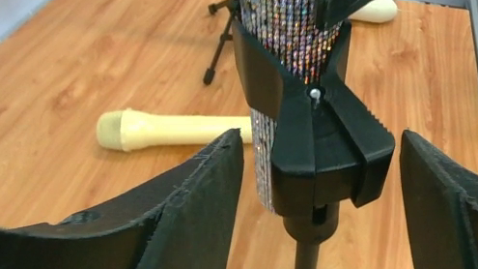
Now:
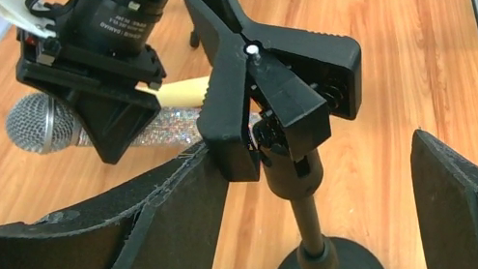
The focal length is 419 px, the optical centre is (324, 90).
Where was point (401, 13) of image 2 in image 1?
[413, 91]
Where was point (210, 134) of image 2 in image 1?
moved
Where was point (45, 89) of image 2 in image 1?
moved
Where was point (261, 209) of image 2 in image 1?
[249, 265]
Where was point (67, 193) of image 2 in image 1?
[45, 208]
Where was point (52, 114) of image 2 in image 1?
moved
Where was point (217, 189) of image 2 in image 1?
on the gripper
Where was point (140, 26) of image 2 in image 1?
moved
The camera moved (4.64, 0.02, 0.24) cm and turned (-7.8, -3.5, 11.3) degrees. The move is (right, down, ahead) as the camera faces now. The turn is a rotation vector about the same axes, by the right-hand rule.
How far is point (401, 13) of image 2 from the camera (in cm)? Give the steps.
Match in image 1: (413, 91)
Lens distortion: small
Without the rotation = (413, 91) rotated by (7.8, 3.5, -11.3) degrees = (434, 13)
Shift in x = 434 - 401 = 33 px
Pixels from centre = 434 - 324 = 110 px
Depth = (focal length · move right - pixels from centre · move ahead) / shift = (419 · 4.64 - 110 · 0.24) / 33 = (1944.16 - 26.4) / 33 = 1917.76 / 33 = 58.1 cm
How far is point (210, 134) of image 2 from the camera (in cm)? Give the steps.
Match in image 1: it moved, so can't triangulate
Estimated depth ≈ 11.3 cm
